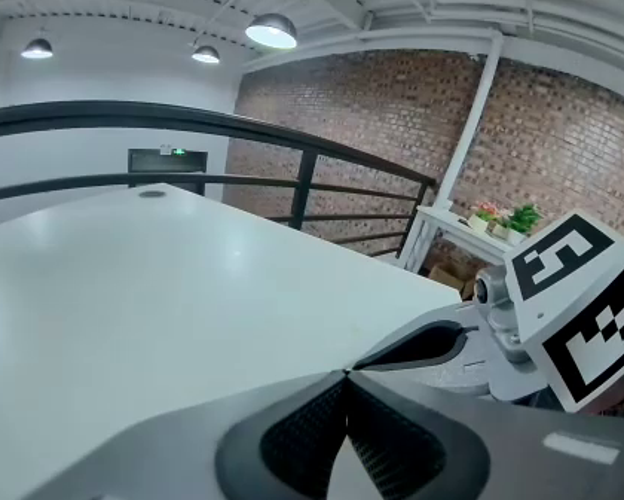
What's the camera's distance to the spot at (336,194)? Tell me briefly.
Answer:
The depth of the spot at (336,194) is 3101 mm.
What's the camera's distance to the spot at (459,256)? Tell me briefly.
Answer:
The depth of the spot at (459,256) is 1954 mm.
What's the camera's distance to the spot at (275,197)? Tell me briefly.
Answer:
The depth of the spot at (275,197) is 4256 mm.
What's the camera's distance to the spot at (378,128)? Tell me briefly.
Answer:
The depth of the spot at (378,128) is 2462 mm.
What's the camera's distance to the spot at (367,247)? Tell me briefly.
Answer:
The depth of the spot at (367,247) is 2805 mm.
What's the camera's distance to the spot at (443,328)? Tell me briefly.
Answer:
The depth of the spot at (443,328) is 148 mm.
